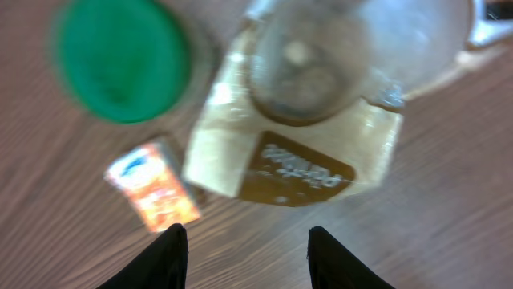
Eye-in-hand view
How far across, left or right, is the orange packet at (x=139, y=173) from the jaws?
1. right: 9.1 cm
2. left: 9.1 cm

2

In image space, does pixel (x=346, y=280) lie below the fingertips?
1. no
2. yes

2

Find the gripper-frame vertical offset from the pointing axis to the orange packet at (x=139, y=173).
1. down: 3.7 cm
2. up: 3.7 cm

1

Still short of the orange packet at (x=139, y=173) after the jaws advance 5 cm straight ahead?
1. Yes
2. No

1

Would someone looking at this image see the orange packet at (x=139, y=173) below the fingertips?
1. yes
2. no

2

